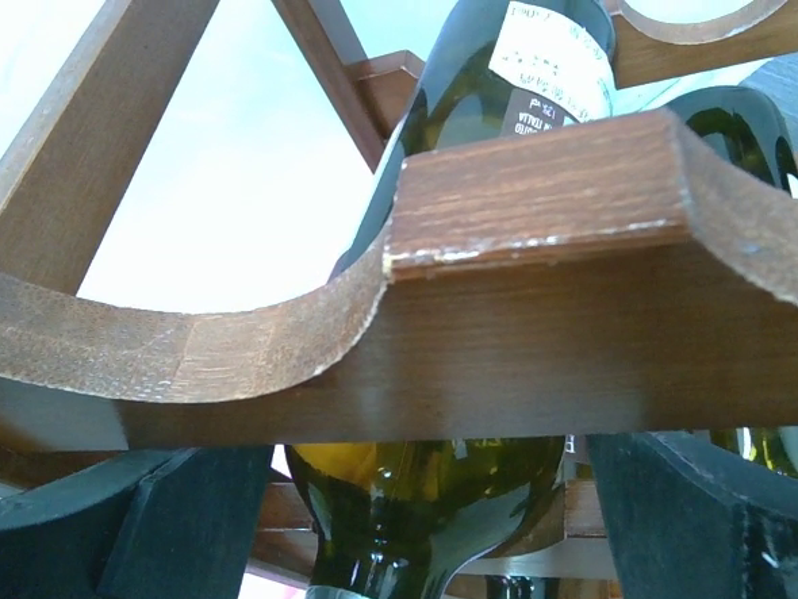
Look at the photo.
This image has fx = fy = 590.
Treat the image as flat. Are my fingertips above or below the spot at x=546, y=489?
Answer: Above.
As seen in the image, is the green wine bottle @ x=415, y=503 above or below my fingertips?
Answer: Below.
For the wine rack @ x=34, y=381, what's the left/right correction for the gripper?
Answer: 5.3cm left.
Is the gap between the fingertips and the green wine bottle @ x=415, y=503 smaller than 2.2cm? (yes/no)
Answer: no
